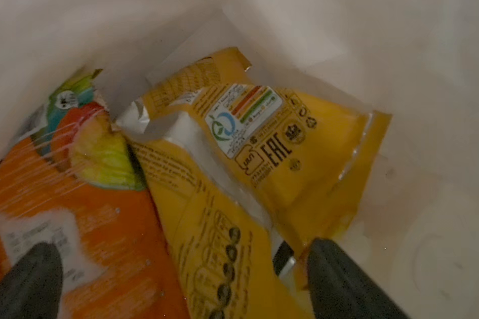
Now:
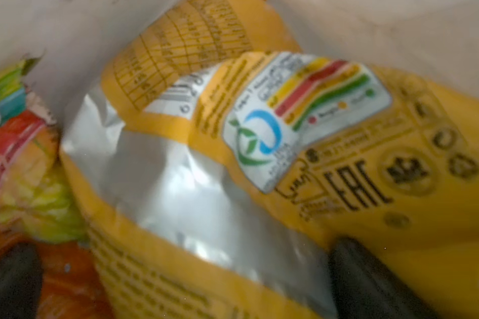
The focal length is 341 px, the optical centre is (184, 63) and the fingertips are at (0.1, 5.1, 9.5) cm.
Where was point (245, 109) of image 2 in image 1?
[217, 111]
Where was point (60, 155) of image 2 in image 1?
[111, 128]
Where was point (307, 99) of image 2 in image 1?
[246, 106]
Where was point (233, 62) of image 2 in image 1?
[211, 87]
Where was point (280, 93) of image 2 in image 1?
[234, 104]
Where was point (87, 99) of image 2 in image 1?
[133, 103]
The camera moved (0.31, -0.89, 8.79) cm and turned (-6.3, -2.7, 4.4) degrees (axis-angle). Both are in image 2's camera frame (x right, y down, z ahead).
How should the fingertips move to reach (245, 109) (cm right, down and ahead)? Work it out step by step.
Match in image 1: (217, 111)
Lens distortion: small, but non-square pixels can throw off triangulation
Depth ≈ 9.0 cm
Right of the camera = (x − centre x) × depth ÷ focal length = (245 − 184) × 9.0 ÷ 341 = 1.6 cm
Down from the camera = (y − centre y) × depth ÷ focal length = (109 − 63) × 9.0 ÷ 341 = 1.2 cm
From the fingertips = (right, down, depth) − fingertips = (1.6, 1.2, 9.0) − (0.1, 5.1, 9.5) = (1.5, -3.9, -0.5) cm
Would closing now pinch that exact spot? no
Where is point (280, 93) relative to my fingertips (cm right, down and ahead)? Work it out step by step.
Match in image 1: (234, 104)
Lens distortion: small
Without the rotation = (234, 104) rotated by (6.3, 2.7, -4.4) degrees = (252, 62)
Parallax in y = 62 − 93 = -31 px
Pixels from centre = 62 − 63 = -1 px
Depth = (focal length × move down − pixels from centre × move ahead) ÷ parallax = (341 × (-0.89) − (-1) × 8.79) ÷ (-31) = (-303.49 − (-8.79)) ÷ (-31) = -294.7 ÷ (-31) = 9.5 cm
Right of the camera = (x − centre x) × depth ÷ focal length = (280 − 184) × 9.5 ÷ 341 = 2.7 cm
Down from the camera = (y − centre y) × depth ÷ focal length = (93 − 63) × 9.5 ÷ 341 = 0.8 cm
From the fingertips = (right, down, depth) − fingertips = (2.7, 0.8, 9.5) − (0.1, 5.1, 9.5) = (2.6, -4.3, 0.0) cm
Would closing now pinch that exact spot? no
